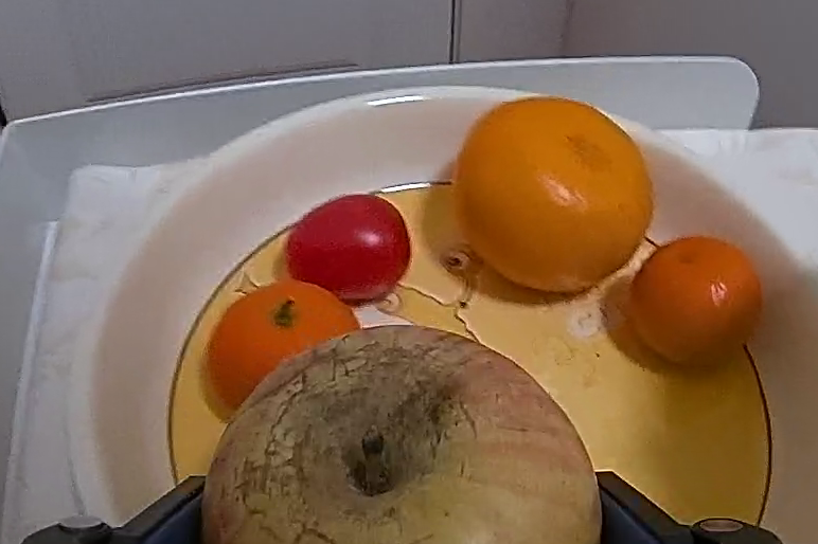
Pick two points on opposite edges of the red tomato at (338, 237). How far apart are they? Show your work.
Actual span: about 3.3 cm
Edge pixels: (299, 220), (406, 269)
Apparent span = sqrt((406 - 299)^2 + (269 - 220)^2) = 118 px
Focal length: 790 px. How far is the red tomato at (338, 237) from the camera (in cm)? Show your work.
Depth = focal length * actual span / apparent span = 790 * 3.3 / 118 = 22.1 cm
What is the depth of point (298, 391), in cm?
13.1
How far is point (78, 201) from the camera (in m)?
0.245
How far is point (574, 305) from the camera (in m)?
0.229
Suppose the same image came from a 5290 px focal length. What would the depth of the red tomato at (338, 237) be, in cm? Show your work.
Depth = focal length * actual span / apparent span = 5290 * 3.3 / 118 = 147.9 cm
